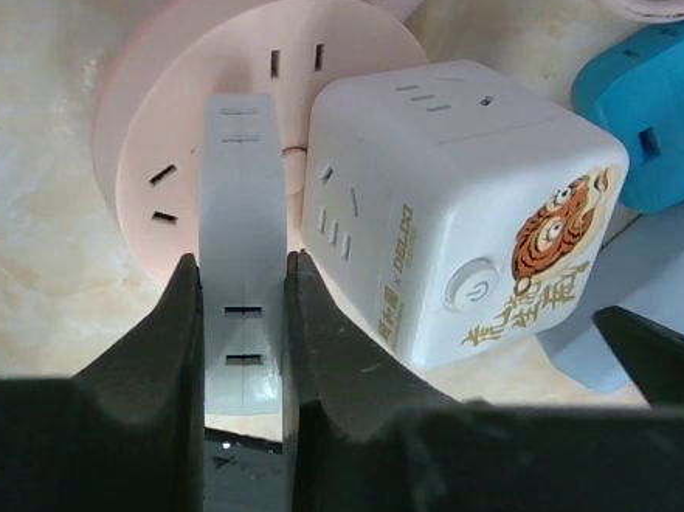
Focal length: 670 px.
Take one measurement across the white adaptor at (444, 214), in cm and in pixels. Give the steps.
True size ~ 7.6 cm
Opposite edges: (309, 147), (584, 284)
Size in pixels = sqrt((584 - 309)**2 + (284 - 147)**2) = 307 px
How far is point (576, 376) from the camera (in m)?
0.275
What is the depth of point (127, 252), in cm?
24.6
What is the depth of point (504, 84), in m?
0.170
